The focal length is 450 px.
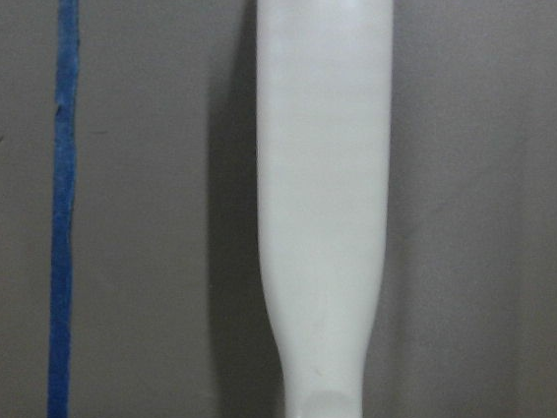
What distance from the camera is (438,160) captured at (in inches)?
8.14

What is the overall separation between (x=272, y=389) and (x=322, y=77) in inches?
5.99

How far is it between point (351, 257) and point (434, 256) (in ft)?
0.34

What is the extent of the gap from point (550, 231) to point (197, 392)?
0.18m

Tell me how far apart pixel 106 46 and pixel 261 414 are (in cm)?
18.2

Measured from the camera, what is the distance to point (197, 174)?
0.678 feet

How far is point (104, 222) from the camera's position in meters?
0.21

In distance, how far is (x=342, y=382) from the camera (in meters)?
0.12

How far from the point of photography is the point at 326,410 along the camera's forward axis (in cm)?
12.1

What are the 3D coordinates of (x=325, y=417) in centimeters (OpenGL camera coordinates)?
(1.2, -5.6, -12.0)

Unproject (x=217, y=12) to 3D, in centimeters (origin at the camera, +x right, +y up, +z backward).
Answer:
(-2.7, 8.7, -20.2)

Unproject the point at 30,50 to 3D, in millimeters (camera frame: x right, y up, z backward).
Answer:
(-110, 70, -202)

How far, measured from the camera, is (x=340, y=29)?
119mm

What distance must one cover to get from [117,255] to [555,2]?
8.95 inches

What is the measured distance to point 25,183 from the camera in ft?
0.68

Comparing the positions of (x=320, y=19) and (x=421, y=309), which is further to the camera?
(x=421, y=309)

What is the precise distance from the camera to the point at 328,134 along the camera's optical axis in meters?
0.12

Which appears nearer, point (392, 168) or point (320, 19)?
point (320, 19)

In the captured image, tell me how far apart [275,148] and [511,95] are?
0.455 ft

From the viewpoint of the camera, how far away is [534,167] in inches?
8.16

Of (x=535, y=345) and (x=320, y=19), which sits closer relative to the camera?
(x=320, y=19)
